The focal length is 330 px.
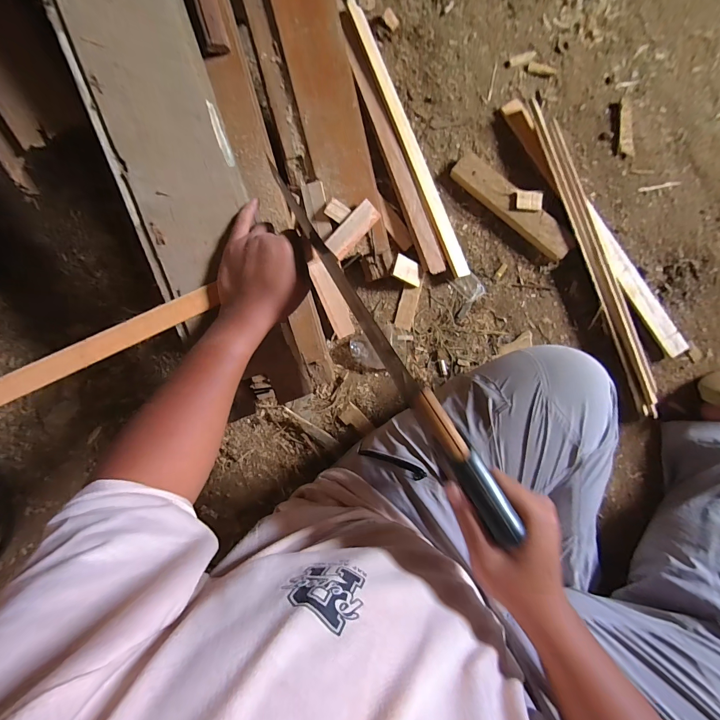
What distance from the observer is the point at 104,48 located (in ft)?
1.18

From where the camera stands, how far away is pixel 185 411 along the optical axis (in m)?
0.34

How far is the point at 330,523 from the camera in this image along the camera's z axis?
1.239ft

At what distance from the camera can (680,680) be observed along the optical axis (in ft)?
1.26

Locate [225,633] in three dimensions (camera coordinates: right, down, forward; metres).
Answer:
(-0.075, 0.153, 0.183)

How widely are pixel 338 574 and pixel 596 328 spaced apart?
0.61 meters

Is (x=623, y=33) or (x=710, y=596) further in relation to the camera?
(x=623, y=33)

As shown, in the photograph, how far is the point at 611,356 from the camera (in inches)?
23.32

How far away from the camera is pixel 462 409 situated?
0.45 metres

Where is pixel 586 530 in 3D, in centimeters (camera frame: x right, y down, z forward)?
(33.7, 25.4, 48.6)

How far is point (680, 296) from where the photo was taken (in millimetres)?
613

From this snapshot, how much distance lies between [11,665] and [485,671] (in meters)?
0.30

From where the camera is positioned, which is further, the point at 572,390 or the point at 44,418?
the point at 44,418

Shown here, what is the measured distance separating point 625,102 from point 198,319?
0.84 m

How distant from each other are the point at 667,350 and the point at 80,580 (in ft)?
2.73

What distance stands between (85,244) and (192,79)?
37.2cm

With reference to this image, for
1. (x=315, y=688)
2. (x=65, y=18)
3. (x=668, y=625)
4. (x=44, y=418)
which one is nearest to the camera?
(x=315, y=688)

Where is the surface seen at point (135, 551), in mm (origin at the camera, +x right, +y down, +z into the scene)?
(-157, 134, 231)

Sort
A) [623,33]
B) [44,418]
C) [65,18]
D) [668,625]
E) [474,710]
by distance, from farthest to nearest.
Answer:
1. [623,33]
2. [44,418]
3. [668,625]
4. [65,18]
5. [474,710]

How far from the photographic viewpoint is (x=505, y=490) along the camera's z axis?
28.3 centimetres

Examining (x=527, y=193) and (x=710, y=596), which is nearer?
(x=710, y=596)

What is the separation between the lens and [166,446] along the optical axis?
32.9cm

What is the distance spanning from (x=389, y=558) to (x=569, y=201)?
64.6cm
